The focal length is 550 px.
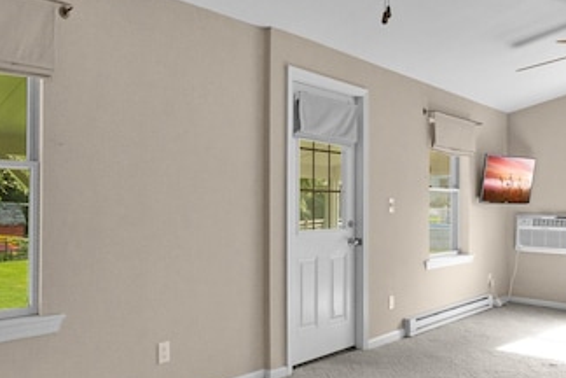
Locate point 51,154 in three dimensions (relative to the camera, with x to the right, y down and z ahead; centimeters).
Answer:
(-114, -17, 270)

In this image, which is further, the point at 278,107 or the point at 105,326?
the point at 278,107

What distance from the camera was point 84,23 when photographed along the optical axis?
284 cm

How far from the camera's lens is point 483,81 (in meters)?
5.60

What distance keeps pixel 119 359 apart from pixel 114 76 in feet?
5.04

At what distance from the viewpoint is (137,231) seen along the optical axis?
3.06 m

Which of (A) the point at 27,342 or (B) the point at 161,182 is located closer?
(A) the point at 27,342

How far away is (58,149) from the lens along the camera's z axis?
272 cm

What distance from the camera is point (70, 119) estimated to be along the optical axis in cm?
277

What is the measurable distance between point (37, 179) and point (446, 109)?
4.31 metres

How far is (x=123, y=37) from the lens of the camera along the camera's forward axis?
3002 millimetres

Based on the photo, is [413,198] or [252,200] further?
[413,198]

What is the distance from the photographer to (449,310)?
18.9 ft

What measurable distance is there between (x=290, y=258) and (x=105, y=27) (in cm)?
199

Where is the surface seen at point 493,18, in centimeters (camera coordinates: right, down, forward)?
(157, -127, 410)

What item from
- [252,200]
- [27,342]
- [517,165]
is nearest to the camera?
[27,342]

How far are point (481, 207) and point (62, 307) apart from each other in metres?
5.00

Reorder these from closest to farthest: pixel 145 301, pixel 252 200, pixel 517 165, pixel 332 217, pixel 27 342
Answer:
pixel 27 342 < pixel 145 301 < pixel 252 200 < pixel 332 217 < pixel 517 165

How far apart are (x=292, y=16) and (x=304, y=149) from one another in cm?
104

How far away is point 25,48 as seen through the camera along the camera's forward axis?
2.55 meters

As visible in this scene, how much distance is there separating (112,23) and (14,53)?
60cm

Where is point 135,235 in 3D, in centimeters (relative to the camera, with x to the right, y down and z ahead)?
(-82, 26, 305)

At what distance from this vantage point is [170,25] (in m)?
3.23
